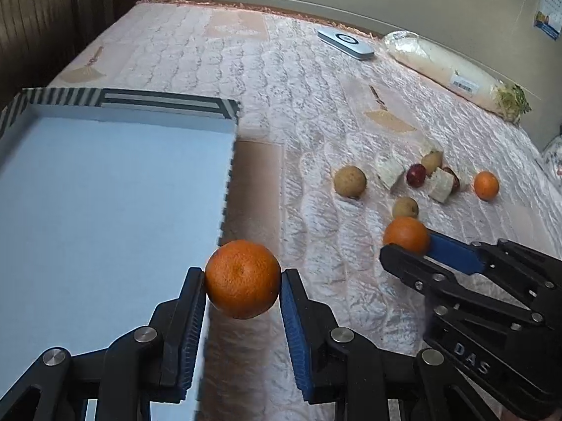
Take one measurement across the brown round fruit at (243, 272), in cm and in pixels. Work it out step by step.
Actual size ≈ 3.2 cm
Opposite edges: (243, 240), (243, 319)
Apparent size = 319 − 240 = 79 px
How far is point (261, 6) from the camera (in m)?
0.551
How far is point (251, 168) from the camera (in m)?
0.250
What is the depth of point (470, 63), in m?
0.398
